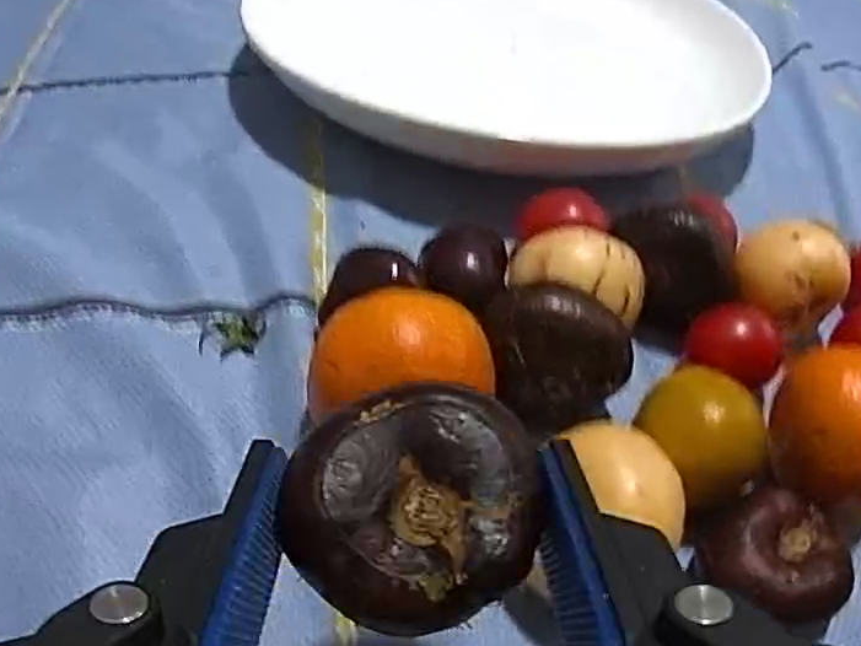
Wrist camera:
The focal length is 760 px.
Toward which side of the frame must the yellow fruit at 701,418 be moved to get to the dark fruit at 408,511? Say left or right.
left

Is the dark fruit at 408,511 too wide for the jaws at an opening of 90 millimetres?
No

Which direction, right or left, would a robot push the yellow fruit at 701,418 to get it to the white plate at 463,46?
left

quick one: in the image, would the dark fruit at 408,511 go down or up to get to the white plate at 463,46?
up

